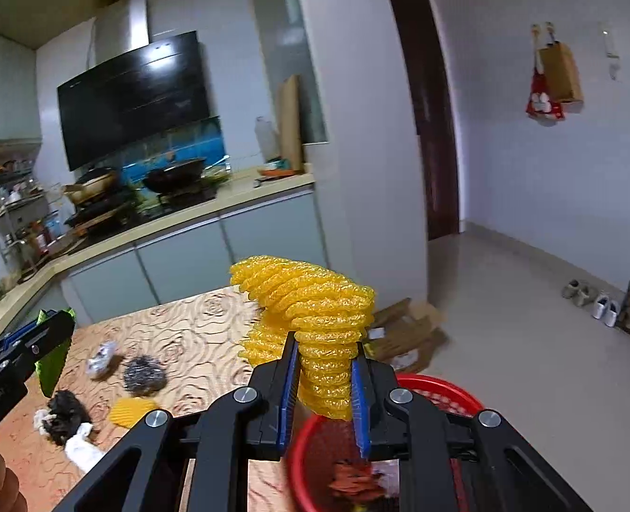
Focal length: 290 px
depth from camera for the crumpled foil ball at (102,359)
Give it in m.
0.371
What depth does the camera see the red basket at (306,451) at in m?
0.249
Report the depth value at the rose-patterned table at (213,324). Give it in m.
0.480
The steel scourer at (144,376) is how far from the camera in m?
0.333
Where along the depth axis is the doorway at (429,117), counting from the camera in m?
1.834
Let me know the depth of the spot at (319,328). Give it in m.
0.102
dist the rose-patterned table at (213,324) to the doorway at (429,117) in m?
2.037
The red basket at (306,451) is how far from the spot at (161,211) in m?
1.151
